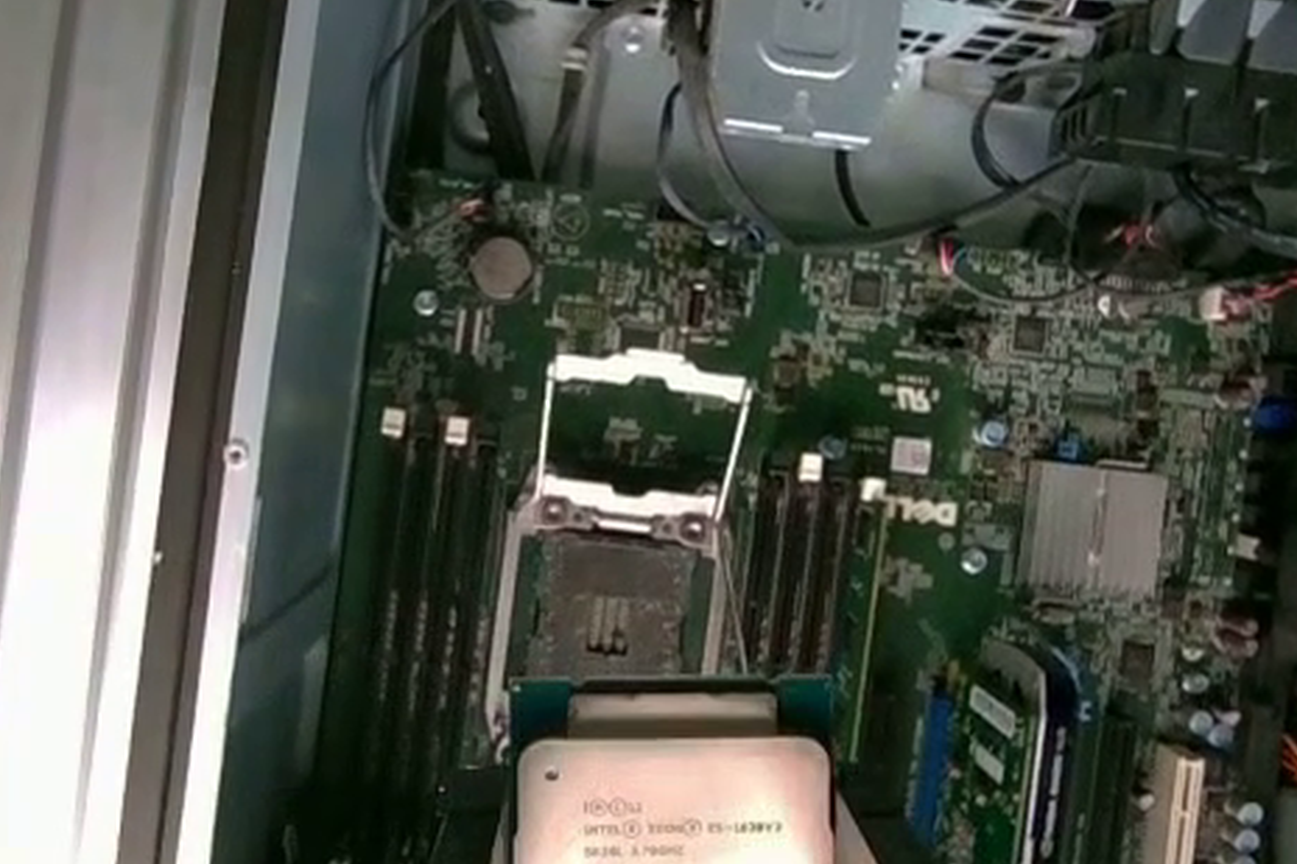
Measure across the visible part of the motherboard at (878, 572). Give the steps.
Real span ~ 30.3 cm
Edge pixels: (348, 519), (1232, 609)
Span in the image = sqrt((1232 - 348)**2 + (609 - 519)**2) = 889 px
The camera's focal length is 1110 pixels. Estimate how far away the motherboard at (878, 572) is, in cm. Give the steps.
Depth = focal length * real span / span in the image = 1110 * 30.3 / 889 = 37.8 cm
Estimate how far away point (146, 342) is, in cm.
39.2
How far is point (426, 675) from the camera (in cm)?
36.8
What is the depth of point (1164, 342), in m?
0.380
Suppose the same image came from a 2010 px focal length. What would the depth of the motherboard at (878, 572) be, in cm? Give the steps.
Depth = focal length * real span / span in the image = 2010 * 30.3 / 889 = 68.5 cm
